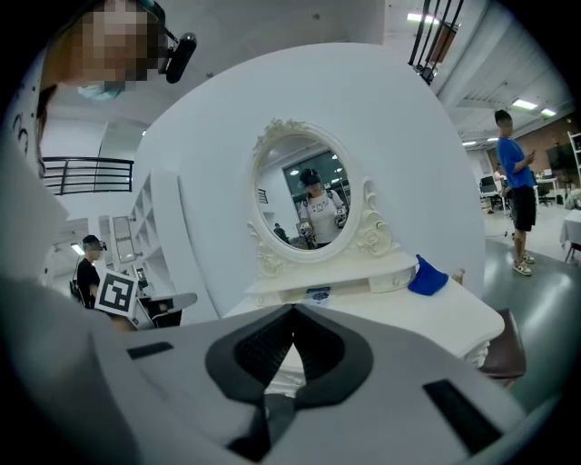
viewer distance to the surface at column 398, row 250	19.0 in
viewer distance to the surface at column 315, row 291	24.1 in
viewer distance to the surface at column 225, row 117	27.7 in
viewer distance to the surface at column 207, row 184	32.8 in
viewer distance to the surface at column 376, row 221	19.7 in
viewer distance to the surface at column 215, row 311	39.4 in
